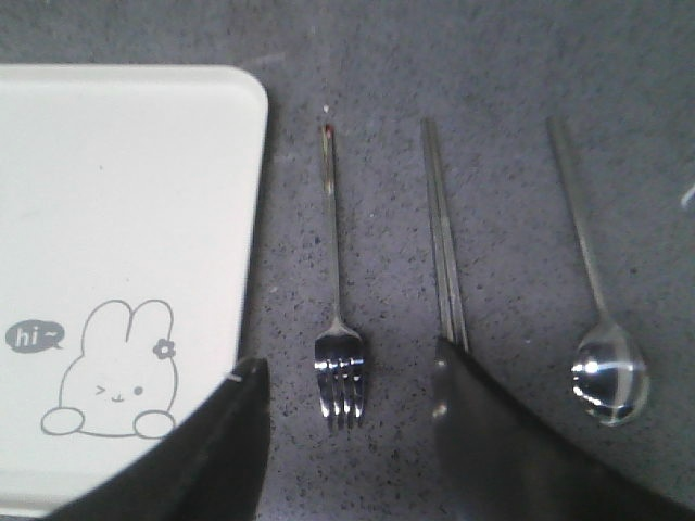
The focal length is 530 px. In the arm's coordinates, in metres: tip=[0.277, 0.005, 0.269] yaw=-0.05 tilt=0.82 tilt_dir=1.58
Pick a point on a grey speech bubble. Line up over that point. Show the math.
Grey speech bubble: pixel (29, 335)
Where the gripper would land: (378, 461)
Gap right in the picture ~ -0.184 m
Gap up in the picture ~ 0.066 m
Picture right, in the arm's axes = (cos(yaw), sin(yaw)) = (cos(-0.05), sin(-0.05)) = (0.999, -0.050)
Picture up, in the arm's axes = (-sin(yaw), cos(yaw)) = (0.050, 0.999)
Move = gap right * picture right + gap up * picture up = -0.184 * (0.999, -0.050) + 0.066 * (0.050, 0.999) = (-0.181, 0.075) m
Goal = tip + move = (0.277, 0.005) + (-0.181, 0.075) = (0.096, 0.080) m
Distance to move = sqrt((-0.181)**2 + 0.075**2) = 0.196 m
Already lined up (within 0.02 m)? 0.196 >= 0.02, so no
